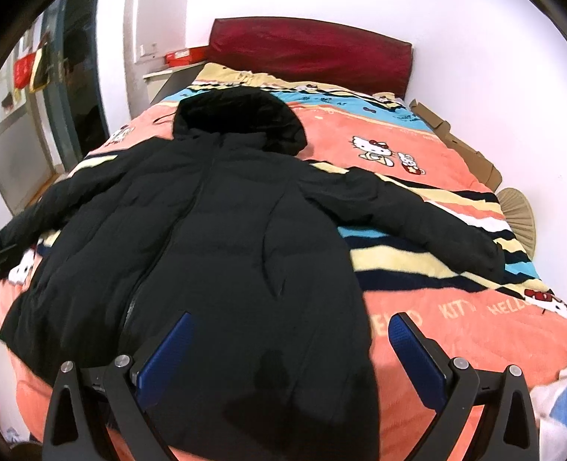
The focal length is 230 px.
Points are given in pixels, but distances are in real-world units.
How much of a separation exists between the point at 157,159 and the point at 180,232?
0.254 m

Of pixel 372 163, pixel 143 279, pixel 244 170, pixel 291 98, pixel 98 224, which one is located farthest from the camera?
pixel 291 98

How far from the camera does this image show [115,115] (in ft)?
3.532

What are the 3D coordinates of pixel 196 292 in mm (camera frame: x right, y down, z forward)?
(-87, 61, 213)

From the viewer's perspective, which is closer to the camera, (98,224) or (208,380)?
(208,380)

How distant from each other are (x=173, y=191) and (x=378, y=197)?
1.222 ft

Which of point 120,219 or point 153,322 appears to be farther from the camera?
point 120,219

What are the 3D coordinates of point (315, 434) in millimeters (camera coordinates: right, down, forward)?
(22, 147, 117)

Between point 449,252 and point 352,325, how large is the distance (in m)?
0.266

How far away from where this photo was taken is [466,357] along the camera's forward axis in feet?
0.657

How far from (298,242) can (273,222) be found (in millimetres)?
53

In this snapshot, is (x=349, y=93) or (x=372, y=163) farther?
(x=349, y=93)

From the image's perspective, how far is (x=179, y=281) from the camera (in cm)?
22.2

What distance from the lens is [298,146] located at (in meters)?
0.571

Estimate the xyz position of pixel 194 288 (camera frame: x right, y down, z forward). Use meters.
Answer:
(-0.092, 0.058, 0.217)

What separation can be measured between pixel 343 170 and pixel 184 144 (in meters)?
0.385

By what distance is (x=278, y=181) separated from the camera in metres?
0.438

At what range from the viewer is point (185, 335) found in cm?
9.4

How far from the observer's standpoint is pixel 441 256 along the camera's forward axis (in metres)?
0.329

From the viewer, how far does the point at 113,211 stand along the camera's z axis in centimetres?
31.7

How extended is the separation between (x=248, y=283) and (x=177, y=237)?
5.08 inches

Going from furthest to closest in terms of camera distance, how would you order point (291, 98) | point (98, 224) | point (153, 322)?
point (291, 98) → point (98, 224) → point (153, 322)

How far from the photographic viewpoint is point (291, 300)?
0.223 metres
